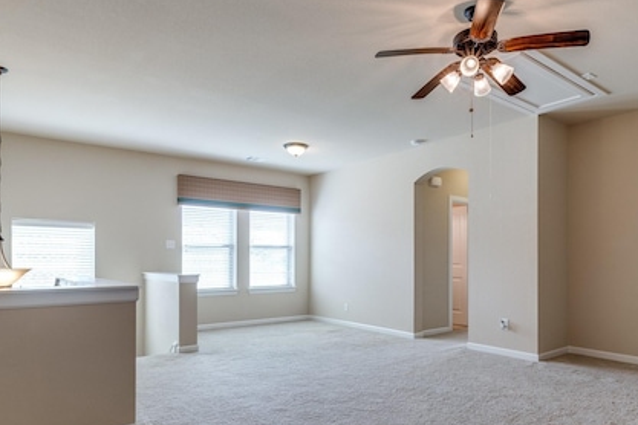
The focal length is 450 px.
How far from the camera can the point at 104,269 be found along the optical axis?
6177 mm

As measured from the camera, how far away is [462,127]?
5083 mm

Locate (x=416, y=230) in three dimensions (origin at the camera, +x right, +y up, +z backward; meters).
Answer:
(1.35, -0.25, -6.05)

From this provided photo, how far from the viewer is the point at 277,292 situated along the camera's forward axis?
753 cm

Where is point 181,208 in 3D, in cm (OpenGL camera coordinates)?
(-196, 2, -688)

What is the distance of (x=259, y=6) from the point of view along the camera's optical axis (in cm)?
280

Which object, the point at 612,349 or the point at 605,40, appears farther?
the point at 612,349

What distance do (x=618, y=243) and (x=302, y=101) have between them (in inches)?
138

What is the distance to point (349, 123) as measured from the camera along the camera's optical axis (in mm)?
4956

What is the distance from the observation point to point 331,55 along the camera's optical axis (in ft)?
11.1

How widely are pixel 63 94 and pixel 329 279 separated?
441 cm

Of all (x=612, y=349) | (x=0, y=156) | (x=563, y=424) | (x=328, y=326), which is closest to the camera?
(x=563, y=424)

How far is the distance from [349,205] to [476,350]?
3.09 m

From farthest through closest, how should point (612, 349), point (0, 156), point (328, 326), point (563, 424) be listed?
1. point (328, 326)
2. point (0, 156)
3. point (612, 349)
4. point (563, 424)

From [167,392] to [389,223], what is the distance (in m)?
3.72

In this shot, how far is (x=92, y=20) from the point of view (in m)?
3.06

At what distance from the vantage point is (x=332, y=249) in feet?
24.3

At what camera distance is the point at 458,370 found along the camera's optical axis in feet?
13.5

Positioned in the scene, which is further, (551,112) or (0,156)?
(0,156)

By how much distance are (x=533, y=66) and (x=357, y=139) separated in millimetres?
2535

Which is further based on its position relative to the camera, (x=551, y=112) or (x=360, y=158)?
(x=360, y=158)

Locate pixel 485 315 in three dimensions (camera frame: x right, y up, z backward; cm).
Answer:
(190, -117, -488)

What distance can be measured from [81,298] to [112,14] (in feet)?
5.55
